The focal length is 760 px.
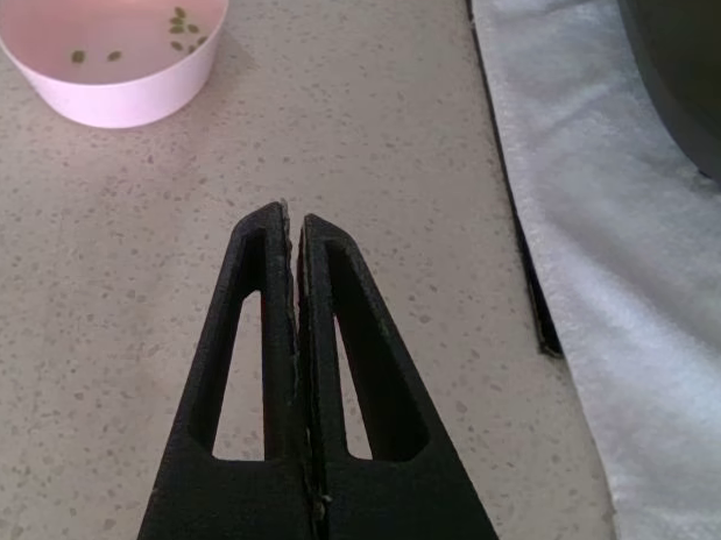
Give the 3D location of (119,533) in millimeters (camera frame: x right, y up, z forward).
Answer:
(-88, -97, 269)

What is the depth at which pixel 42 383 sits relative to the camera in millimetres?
293

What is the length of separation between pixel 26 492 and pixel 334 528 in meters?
0.24

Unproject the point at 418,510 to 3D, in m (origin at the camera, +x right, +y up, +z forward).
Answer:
(0.006, -0.025, 0.082)

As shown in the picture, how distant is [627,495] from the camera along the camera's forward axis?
0.31 metres

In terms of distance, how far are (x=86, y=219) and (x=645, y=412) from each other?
0.25m

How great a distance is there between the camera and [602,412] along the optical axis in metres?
0.32

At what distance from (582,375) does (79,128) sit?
0.26 m

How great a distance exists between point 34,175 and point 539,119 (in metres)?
0.25

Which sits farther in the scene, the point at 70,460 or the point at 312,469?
the point at 70,460

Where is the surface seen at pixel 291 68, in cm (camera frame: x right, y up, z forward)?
(-3.7, 10.7, 40.5)

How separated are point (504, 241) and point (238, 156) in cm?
13.0

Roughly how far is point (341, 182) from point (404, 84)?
0.07 m

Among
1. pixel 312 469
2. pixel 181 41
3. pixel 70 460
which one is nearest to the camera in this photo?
pixel 312 469

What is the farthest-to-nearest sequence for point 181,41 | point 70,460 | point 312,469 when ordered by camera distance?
point 181,41 → point 70,460 → point 312,469

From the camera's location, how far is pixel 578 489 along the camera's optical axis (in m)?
0.31

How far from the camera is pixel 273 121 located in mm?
383

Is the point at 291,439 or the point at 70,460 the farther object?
the point at 70,460

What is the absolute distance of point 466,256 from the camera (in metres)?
0.36

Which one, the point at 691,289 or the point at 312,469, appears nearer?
the point at 312,469

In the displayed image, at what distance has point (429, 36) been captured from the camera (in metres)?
0.43

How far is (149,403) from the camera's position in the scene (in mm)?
296

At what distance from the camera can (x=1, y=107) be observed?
363mm
